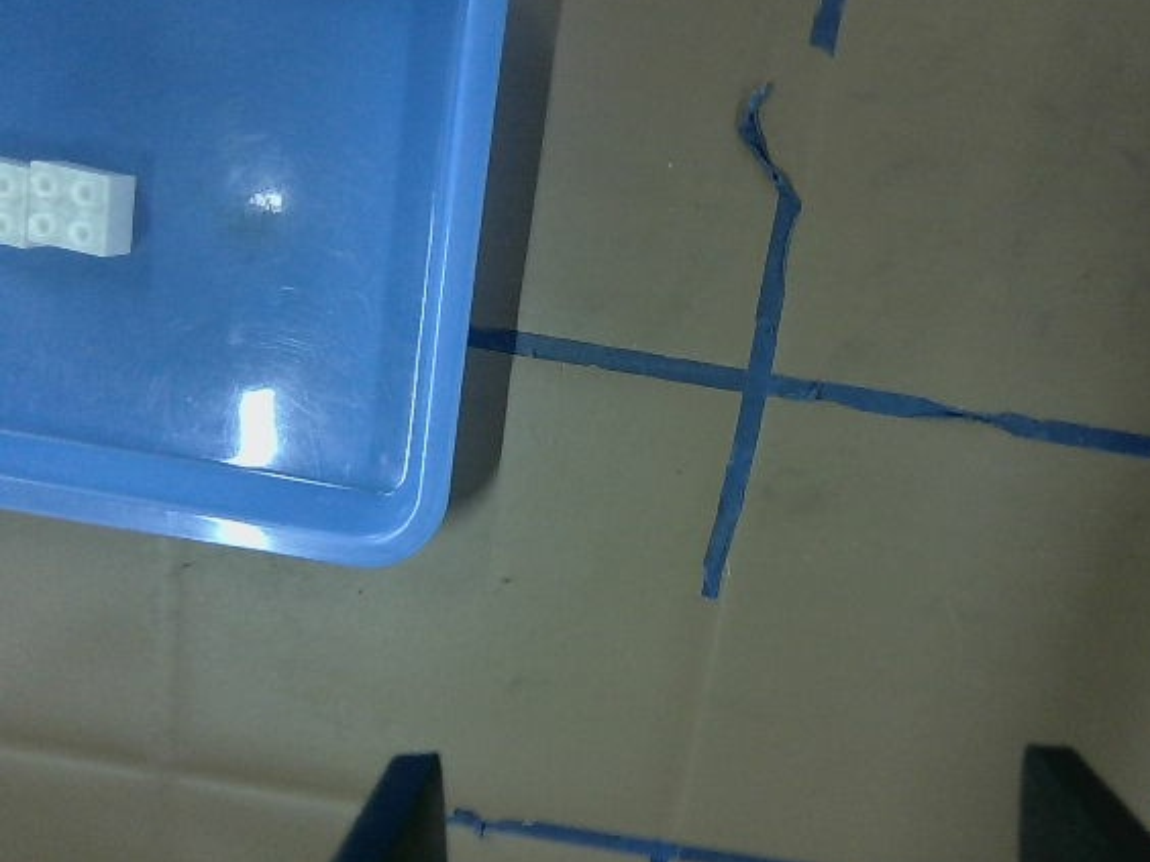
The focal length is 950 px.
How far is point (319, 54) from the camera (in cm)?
37.3
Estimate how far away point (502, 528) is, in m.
0.422
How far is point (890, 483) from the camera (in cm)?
41.1
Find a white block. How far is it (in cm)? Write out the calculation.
Location: (78, 204)
Edges: (77, 252), (83, 169)
Span in pixels = sqrt((83 - 77)^2 + (252 - 169)^2) = 83 px
True span: about 3.3 cm
Distance = focal length * true span / span in pixels = 950 * 3.3 / 83 = 37.8 cm
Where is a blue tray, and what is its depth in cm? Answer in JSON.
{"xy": [241, 382], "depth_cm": 41.0}
